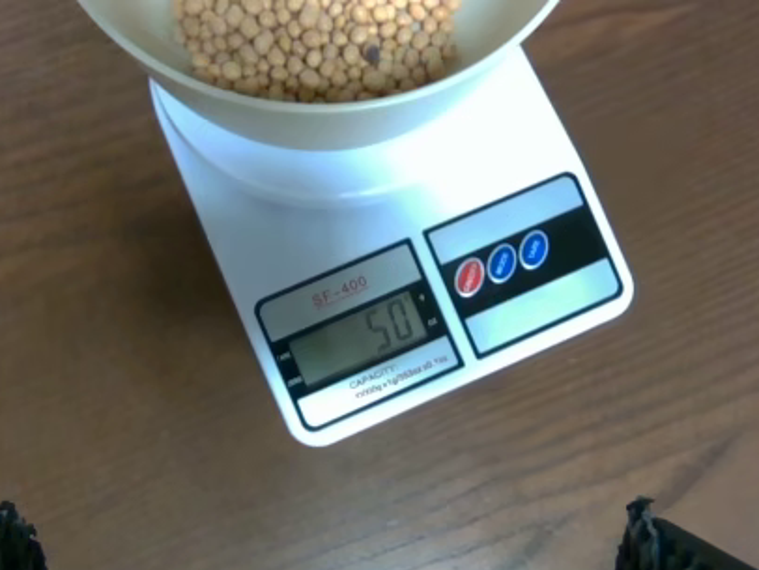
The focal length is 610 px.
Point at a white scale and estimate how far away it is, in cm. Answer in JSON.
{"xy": [421, 260], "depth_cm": 24.3}
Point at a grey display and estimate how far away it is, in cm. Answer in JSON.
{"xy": [384, 327], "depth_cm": 24.1}
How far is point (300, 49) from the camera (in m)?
0.22
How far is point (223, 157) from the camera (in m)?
0.23
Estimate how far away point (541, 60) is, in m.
0.28
